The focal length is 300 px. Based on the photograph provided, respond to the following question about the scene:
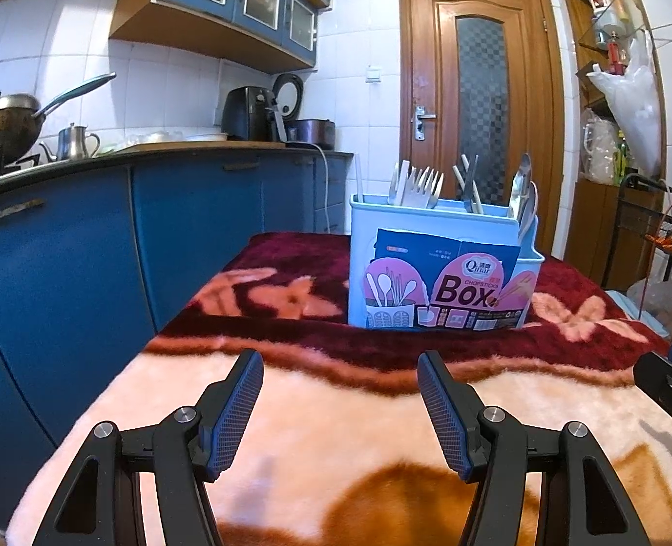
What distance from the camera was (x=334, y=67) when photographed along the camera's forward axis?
140.2cm

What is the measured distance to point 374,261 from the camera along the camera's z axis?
9.42 inches

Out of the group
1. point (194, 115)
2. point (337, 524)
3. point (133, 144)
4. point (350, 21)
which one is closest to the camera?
point (337, 524)

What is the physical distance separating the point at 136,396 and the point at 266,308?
0.582 feet

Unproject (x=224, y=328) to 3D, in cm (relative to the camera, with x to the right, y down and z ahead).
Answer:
(-10.2, 5.1, 26.1)

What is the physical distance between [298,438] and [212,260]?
2.345ft

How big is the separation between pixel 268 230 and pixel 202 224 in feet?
1.023

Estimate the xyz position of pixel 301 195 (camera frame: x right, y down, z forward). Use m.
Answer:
(-0.139, -0.310, 1.179)

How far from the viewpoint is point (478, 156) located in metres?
1.296

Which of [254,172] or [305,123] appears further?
[305,123]

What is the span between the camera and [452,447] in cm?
7.2

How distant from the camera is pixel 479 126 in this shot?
4.069ft

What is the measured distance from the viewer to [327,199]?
141.4cm

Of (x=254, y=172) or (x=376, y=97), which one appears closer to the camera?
(x=254, y=172)

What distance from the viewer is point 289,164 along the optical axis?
3.480 feet

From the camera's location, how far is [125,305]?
21.02 inches

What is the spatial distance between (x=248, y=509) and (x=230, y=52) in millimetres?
1581

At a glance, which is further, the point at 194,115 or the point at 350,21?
the point at 350,21

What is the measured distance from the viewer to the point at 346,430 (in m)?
0.159

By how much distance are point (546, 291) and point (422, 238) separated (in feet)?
0.828

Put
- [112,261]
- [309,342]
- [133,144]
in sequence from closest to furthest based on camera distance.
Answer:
[309,342]
[112,261]
[133,144]

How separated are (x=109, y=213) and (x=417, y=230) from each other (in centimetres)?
57.1

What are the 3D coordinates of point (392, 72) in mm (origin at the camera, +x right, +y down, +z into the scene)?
(291, -1054, 1308)
